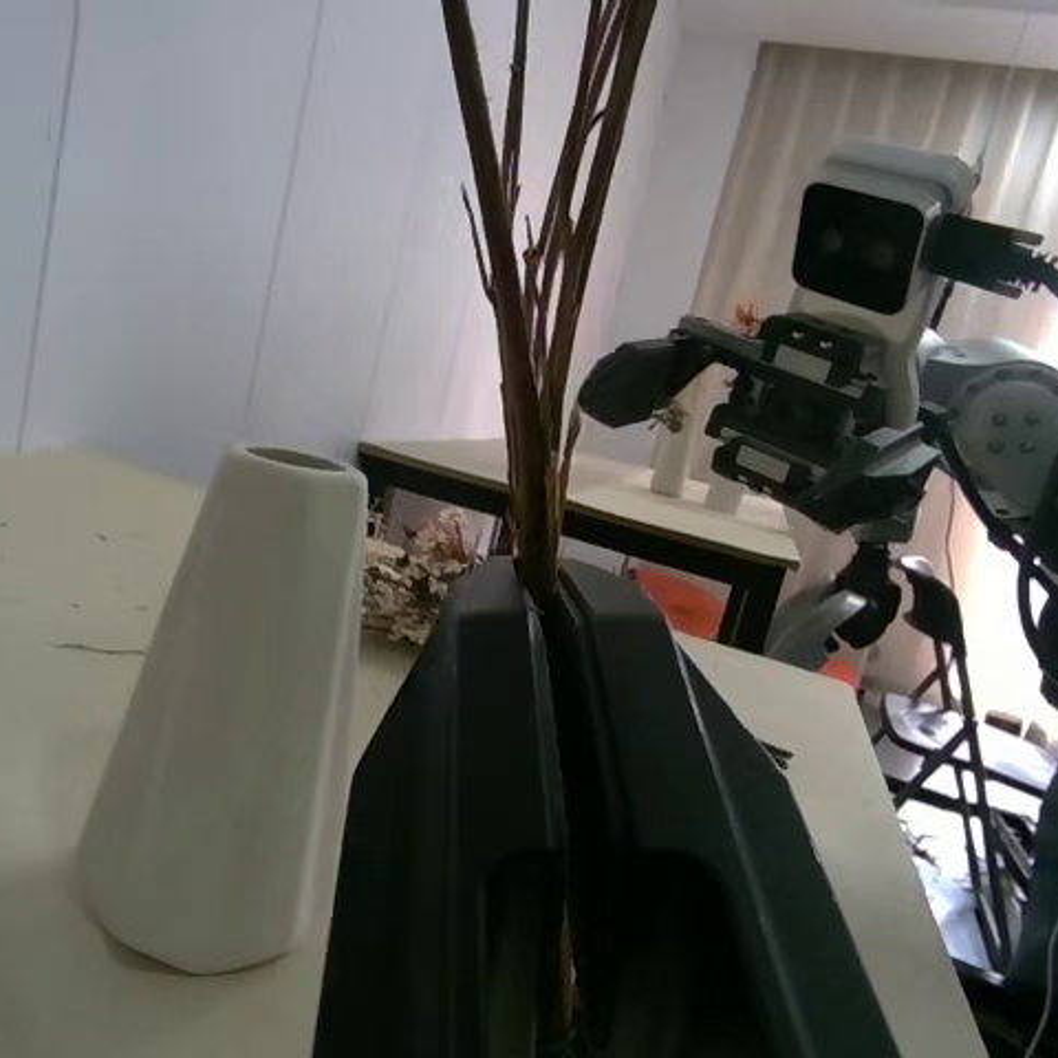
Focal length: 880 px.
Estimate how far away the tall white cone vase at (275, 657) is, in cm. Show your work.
True size ≈ 15.2 cm
Edge pixels: (169, 965), (343, 465)
Size in pixels = √((343 - 169)² + (965 - 465)²) = 529 px
Distance from the camera = focal length × true size / size in pixels = 880 × 15.2 / 529 = 25.3 cm
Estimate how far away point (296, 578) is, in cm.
24.6
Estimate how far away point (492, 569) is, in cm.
8.3
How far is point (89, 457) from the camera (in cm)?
85.6
